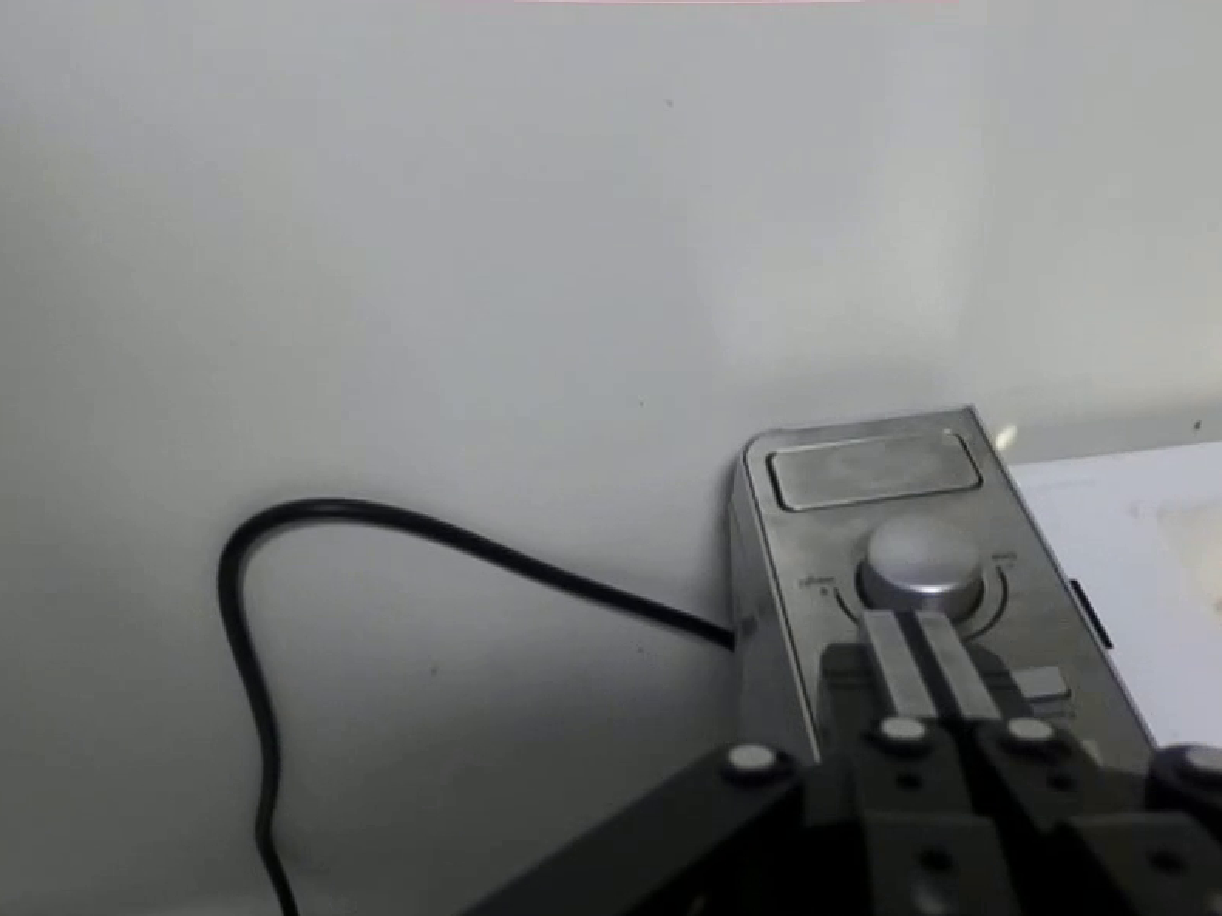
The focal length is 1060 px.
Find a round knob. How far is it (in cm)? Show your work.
Location: (924, 563)
Opposite edges: (862, 559), (982, 573)
Apparent size = sqrt((982 - 862)**2 + (573 - 559)**2) = 121 px
True size ~ 3.0 cm
Distance = focal length * true size / apparent size = 1060 * 3.0 / 121 = 26.3 cm
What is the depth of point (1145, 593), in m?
0.315
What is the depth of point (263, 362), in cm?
30.7
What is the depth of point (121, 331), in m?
0.295
